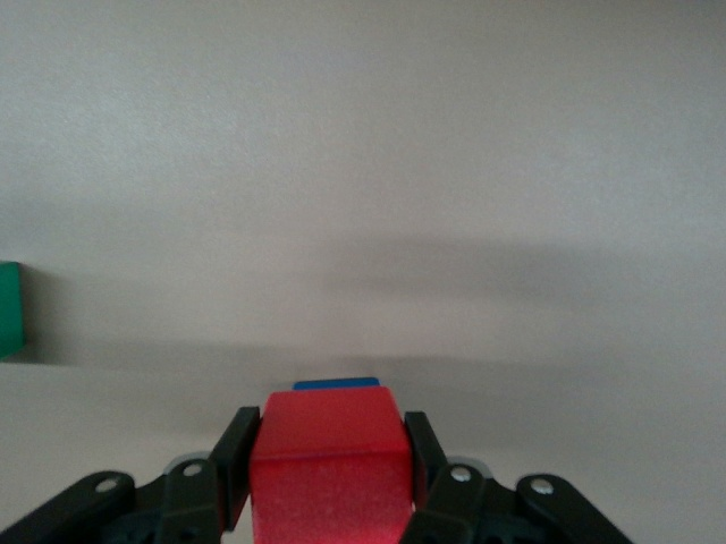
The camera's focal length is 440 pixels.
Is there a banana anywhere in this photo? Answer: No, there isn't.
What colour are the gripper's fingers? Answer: The gripper's fingers are black.
For the log: distance between the point at <346, 444> and the red block @ <329, 465>? (Unit: metres) Answer: 0.008 meters
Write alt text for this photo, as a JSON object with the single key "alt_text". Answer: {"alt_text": "A black robot gripper holds a red block above a pale grey surface, with a green object at the left edge and a bit of blue behind the block."}
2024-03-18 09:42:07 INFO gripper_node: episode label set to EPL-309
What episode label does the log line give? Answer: EPL-309
